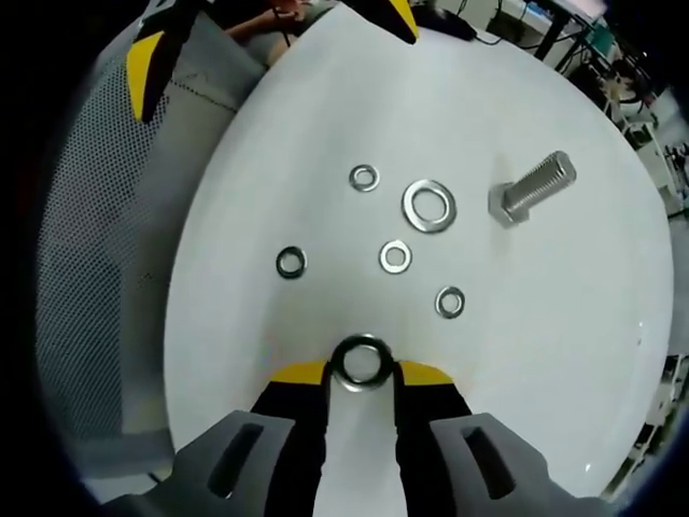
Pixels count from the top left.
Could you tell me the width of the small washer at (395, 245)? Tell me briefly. In reality, the small washer at (395, 245) is 1.9 cm wide.
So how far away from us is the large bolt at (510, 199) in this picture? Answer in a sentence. Seen from the camera, the large bolt at (510, 199) lies at a depth of 11.3 cm.
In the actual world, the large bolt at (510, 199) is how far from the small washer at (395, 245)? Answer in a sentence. The real-world distance between the large bolt at (510, 199) and the small washer at (395, 245) is approximately 8.0 cm.
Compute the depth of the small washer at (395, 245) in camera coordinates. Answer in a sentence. The camera is separated from the small washer at (395, 245) by 13.0 cm.
